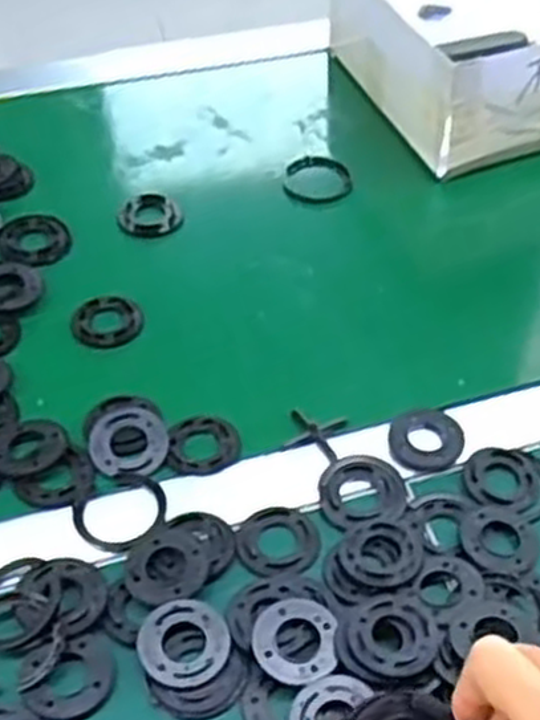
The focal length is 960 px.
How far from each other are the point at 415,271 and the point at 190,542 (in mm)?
272

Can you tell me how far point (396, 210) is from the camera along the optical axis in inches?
28.66

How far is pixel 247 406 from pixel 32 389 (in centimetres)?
12.9

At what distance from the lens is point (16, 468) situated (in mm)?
549

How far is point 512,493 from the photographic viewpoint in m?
0.532

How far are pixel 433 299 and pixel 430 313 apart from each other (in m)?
0.017

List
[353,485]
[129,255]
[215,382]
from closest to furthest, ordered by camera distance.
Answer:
1. [353,485]
2. [215,382]
3. [129,255]

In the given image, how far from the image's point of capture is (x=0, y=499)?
53.9cm

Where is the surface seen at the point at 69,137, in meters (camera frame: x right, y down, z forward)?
(-0.149, -0.165, 0.765)

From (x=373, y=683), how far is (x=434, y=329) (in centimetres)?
25.6

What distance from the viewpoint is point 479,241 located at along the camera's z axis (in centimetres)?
71.3

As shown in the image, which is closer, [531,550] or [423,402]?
[531,550]

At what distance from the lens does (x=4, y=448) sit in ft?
1.834

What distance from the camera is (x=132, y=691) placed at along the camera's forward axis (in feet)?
1.508

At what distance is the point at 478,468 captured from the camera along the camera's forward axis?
54.2 centimetres

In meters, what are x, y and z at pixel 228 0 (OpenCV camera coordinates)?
(-0.068, -0.623, 1.789)

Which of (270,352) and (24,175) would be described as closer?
(270,352)

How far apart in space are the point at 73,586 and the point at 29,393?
0.146 meters

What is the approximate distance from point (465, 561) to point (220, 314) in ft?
0.766

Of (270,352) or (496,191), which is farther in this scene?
(496,191)

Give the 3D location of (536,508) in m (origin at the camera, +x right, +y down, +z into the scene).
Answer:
(0.151, 0.084, 0.530)

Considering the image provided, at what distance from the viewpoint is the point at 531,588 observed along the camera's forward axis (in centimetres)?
48.4

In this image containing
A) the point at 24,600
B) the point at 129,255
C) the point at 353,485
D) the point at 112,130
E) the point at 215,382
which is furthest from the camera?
the point at 112,130
